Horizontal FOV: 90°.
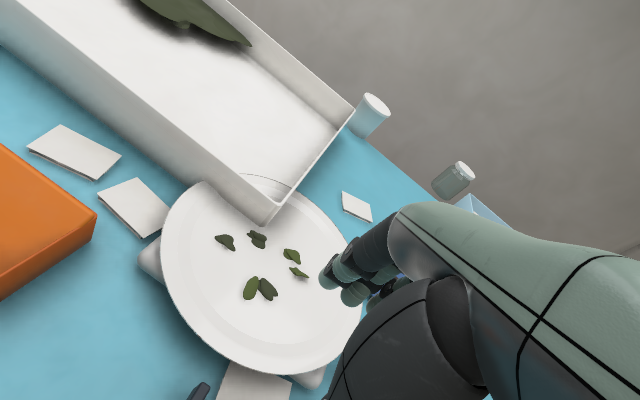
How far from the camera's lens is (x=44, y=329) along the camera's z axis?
303mm

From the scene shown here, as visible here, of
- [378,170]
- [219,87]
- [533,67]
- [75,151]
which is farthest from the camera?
[533,67]

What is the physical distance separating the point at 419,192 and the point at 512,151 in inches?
66.34

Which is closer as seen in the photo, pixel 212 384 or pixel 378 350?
pixel 378 350

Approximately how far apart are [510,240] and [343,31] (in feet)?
8.065

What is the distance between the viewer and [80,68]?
0.445 meters

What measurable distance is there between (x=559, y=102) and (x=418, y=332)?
2.580m

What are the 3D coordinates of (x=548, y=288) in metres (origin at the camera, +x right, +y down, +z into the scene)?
(0.047, 0.018, 0.066)

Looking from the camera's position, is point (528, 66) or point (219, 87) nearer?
point (219, 87)

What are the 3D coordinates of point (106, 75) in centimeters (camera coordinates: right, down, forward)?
(-29.4, -17.1, 43.8)

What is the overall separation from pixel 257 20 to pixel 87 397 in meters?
2.585

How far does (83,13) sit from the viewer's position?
0.618m

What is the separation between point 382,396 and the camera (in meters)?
0.086

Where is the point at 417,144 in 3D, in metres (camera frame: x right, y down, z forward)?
(0.757, -0.431, 2.469)

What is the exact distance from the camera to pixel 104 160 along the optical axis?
17.39 inches

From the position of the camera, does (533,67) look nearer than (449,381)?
No

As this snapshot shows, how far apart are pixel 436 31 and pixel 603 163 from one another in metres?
1.442

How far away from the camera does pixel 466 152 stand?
2.388 meters

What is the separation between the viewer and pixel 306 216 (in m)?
0.573

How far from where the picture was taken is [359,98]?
7.965 feet

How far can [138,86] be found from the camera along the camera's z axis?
1.897 ft

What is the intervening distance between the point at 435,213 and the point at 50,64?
0.583 metres

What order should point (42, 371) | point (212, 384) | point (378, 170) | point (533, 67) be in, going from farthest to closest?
point (533, 67), point (378, 170), point (212, 384), point (42, 371)
